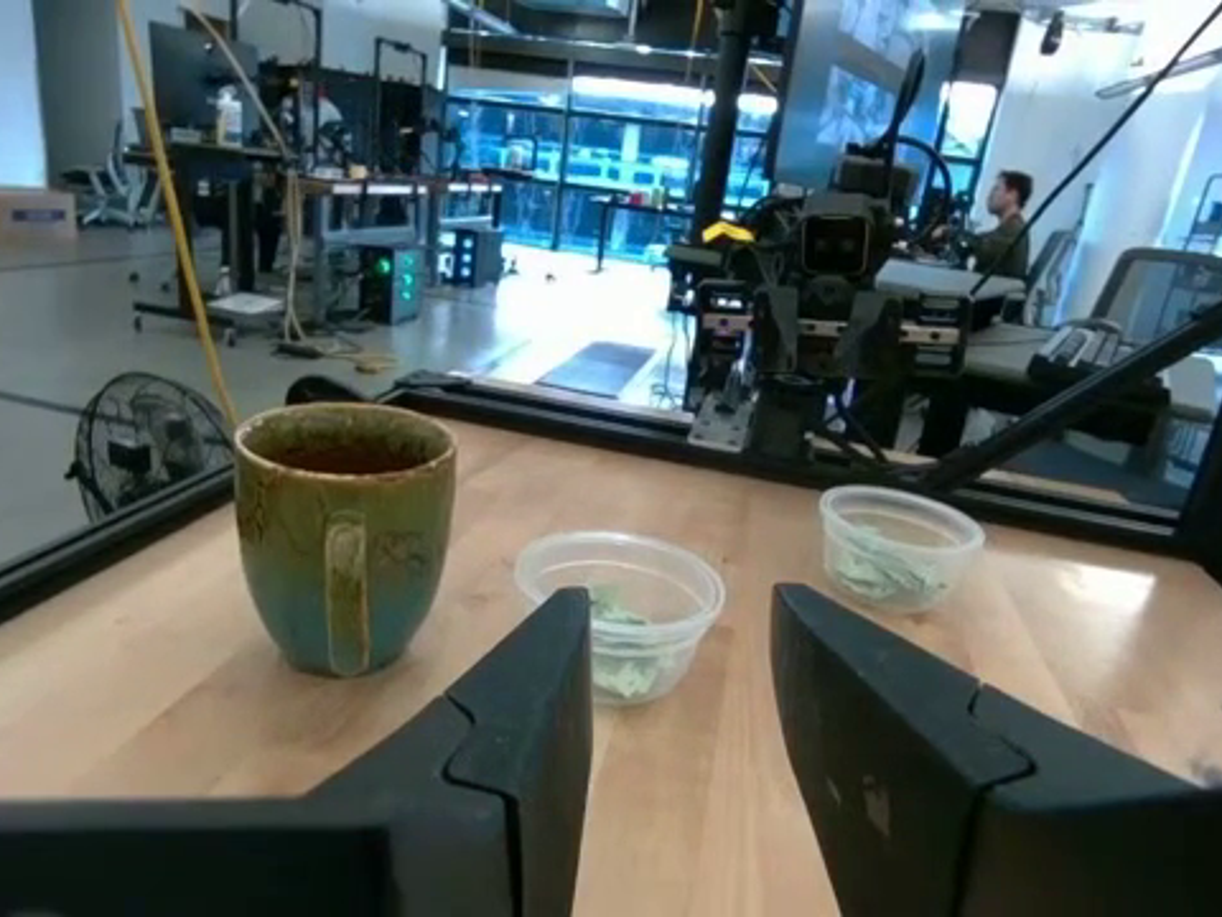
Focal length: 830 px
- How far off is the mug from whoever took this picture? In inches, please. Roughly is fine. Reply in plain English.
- The mug sits about 13 inches away.
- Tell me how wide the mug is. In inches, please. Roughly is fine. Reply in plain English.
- Around 4 inches across.
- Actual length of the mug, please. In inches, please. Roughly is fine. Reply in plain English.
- It measures roughly 5 inches.
